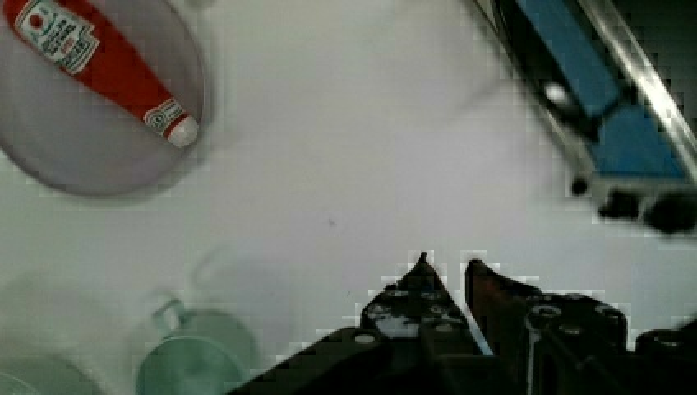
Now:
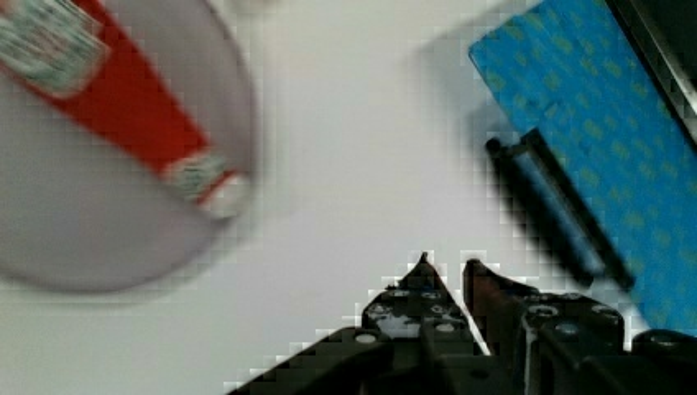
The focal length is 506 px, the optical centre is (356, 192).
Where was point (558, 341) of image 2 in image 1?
on the gripper
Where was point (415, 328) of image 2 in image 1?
on the gripper
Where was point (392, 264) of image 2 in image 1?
hidden
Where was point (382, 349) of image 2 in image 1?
on the gripper
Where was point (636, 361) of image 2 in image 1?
on the gripper
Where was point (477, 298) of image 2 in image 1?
on the gripper
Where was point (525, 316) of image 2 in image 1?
on the gripper
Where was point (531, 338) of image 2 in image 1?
on the gripper
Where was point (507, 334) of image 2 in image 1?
on the gripper
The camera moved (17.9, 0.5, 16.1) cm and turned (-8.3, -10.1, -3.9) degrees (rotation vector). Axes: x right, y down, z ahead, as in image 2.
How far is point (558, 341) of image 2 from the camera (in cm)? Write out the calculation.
Same point in image 1: it moves with the camera, so can't triangulate
Estimated depth ≈ 10.7 cm
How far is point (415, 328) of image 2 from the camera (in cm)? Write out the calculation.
Same point in image 1: it moves with the camera, so can't triangulate
Estimated depth ≈ 11.3 cm
